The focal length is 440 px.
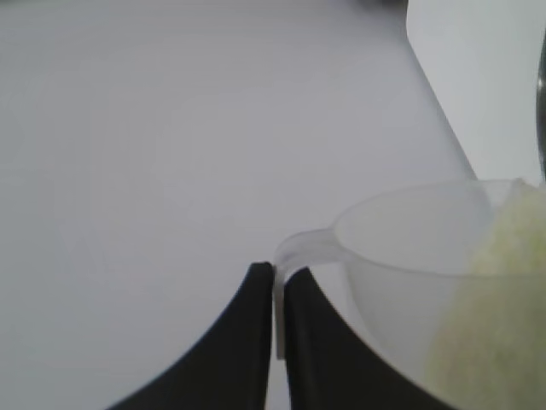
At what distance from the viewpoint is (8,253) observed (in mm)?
494

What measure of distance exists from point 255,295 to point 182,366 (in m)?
0.029

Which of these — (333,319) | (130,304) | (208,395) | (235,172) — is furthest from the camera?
(235,172)

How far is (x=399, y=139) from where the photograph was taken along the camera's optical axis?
22.79 inches

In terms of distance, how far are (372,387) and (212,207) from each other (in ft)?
1.551

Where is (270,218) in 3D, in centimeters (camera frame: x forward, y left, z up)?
(52.7, 0.9, -2.9)

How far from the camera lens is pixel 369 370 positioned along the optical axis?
72 millimetres

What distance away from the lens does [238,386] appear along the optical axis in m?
0.066

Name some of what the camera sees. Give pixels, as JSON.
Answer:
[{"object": "rice scoop", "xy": [409, 257]}]

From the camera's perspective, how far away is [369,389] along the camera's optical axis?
0.065 metres

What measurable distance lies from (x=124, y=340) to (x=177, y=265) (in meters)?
0.094

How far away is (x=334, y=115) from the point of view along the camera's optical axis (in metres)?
0.590

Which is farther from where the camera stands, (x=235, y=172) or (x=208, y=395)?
(x=235, y=172)

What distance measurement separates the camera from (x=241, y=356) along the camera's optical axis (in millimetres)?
76

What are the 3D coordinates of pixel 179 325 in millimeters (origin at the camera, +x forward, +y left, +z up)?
(475, 106, -142)

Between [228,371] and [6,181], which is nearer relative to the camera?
[228,371]

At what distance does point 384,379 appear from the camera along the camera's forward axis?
6.9cm

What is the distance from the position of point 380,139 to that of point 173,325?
1.119 ft
